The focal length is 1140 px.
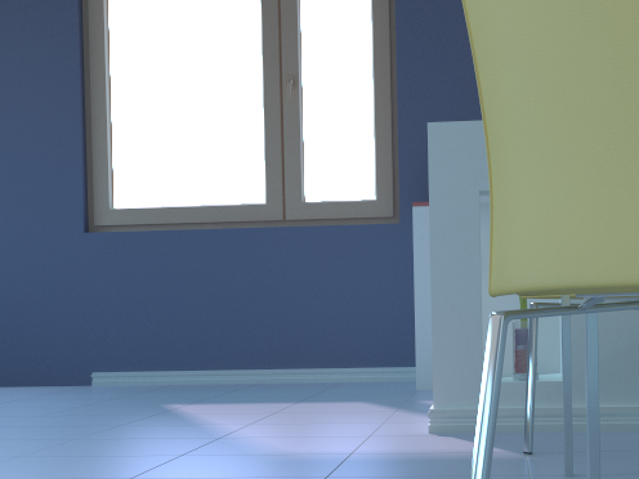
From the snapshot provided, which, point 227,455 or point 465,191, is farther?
point 465,191

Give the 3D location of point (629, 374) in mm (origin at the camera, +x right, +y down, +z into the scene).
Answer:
(785, 340, 2841)

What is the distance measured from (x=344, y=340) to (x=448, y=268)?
2287 millimetres

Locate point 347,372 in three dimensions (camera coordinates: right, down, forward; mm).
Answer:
(126, 605, 5154)

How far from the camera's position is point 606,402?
2.84m

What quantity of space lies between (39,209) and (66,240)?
19cm

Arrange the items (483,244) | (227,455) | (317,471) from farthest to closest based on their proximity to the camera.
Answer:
1. (483,244)
2. (227,455)
3. (317,471)

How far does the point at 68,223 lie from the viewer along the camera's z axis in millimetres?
5416

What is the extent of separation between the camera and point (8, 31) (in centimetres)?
552

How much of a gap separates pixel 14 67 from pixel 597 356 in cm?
450

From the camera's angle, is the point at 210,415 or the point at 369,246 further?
the point at 369,246

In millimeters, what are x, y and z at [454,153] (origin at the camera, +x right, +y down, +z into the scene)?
(346, -219, 2947)

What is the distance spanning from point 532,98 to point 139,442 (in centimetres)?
199

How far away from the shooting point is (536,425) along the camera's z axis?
286cm

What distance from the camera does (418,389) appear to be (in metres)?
4.51

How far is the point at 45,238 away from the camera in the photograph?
5431mm

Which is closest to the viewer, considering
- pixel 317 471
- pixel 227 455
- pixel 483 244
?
pixel 317 471

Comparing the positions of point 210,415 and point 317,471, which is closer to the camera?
point 317,471

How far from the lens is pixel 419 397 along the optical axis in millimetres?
4135

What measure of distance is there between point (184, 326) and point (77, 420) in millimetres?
1758

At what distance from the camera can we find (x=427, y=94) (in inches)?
204

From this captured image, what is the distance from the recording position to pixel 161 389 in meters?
4.96

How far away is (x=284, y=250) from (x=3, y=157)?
140 cm
